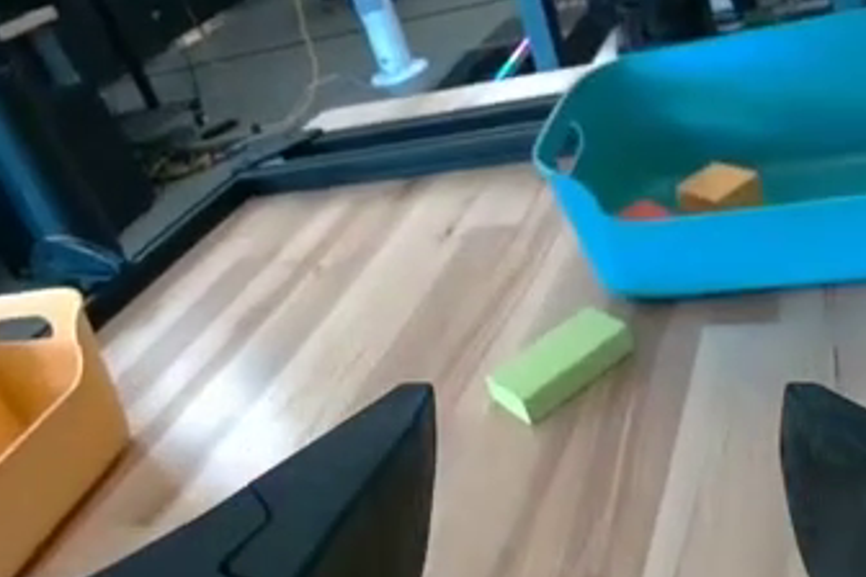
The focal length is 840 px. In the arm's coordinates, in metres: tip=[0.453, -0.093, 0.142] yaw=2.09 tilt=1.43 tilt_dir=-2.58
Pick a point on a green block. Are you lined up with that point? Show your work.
Green block: pixel (583, 346)
Spot straight below the gripper: below the picture
Gap right in the picture: about -0.027 m
Gap up in the picture: about 0.218 m
Picture right, in the arm's axes = (cos(yaw), sin(yaw)) = (cos(2.09), sin(2.09)) = (-0.496, 0.868)
Picture up, in the arm's axes = (-sin(yaw), cos(yaw)) = (-0.868, -0.496)
Move = gap right * picture right + gap up * picture up = -0.027 * (-0.496, 0.868) + 0.218 * (-0.868, -0.496) = (-0.176, -0.132) m
Target = tip + move = (0.453, -0.093) + (-0.176, -0.132) = (0.277, -0.225) m
Length of the move = sqrt((-0.176)^2 + (-0.132)^2) = 0.220 m
Lined up (within 0.02 m)? 0.220 >= 0.02, so no
